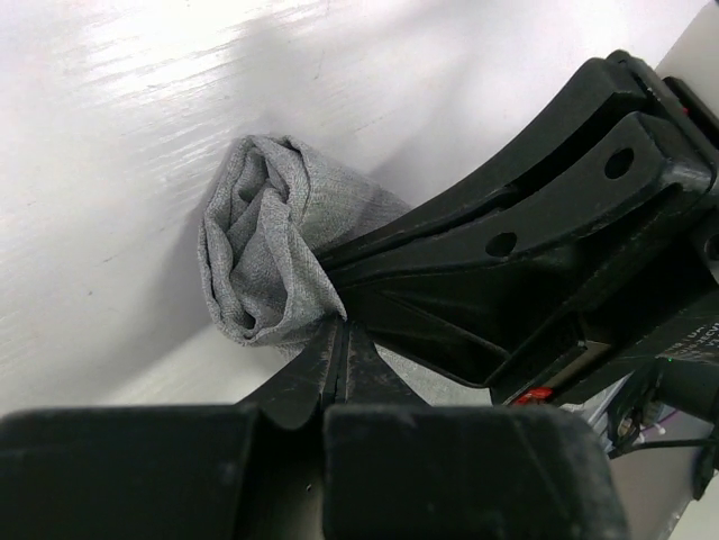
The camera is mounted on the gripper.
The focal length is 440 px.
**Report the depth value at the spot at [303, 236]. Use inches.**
6.0 in

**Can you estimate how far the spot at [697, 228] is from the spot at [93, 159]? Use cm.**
16.0 cm

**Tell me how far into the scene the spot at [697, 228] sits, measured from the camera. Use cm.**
9.9 cm

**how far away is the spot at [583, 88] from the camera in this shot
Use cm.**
11.6 cm

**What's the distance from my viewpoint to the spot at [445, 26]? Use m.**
0.195 m

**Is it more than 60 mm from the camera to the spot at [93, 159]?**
Yes

